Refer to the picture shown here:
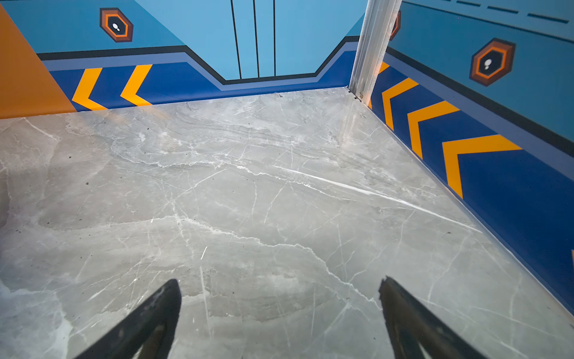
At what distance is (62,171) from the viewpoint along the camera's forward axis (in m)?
0.257

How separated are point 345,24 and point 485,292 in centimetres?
43.1

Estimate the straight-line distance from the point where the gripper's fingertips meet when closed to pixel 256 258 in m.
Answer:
0.095

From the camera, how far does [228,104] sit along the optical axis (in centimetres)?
37.7

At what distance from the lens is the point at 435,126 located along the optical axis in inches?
12.44

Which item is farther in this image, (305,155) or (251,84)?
(251,84)

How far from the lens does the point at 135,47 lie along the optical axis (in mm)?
346

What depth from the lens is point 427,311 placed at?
0.231 feet

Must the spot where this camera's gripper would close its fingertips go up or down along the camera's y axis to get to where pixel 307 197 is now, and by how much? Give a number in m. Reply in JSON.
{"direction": "up", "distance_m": 0.024}

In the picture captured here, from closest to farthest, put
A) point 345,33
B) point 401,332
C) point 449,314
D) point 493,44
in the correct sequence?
point 401,332, point 449,314, point 493,44, point 345,33

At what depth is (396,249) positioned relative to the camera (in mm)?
191

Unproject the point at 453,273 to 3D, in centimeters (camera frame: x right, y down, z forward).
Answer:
(15.2, 8.2, 17.7)

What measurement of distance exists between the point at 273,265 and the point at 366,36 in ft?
1.421

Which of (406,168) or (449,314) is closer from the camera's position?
(449,314)

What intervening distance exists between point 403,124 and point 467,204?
0.534ft

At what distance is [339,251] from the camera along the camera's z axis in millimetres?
189

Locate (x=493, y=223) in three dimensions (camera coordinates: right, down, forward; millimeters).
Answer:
(273, 60, 257)

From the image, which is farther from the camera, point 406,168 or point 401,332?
point 406,168

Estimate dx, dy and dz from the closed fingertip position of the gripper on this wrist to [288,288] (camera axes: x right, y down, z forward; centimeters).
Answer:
(0.8, 4.0, 7.4)

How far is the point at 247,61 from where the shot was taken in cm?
39.9

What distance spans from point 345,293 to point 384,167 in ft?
0.540

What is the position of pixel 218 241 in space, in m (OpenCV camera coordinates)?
(-0.061, 0.062, 0.196)

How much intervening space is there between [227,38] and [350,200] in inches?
13.50

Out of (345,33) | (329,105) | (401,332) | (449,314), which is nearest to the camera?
(401,332)

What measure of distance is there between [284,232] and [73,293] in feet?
0.594

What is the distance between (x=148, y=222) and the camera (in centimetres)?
20.9

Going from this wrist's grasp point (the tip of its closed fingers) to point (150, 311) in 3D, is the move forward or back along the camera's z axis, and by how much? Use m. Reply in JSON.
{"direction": "back", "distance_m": 0.020}
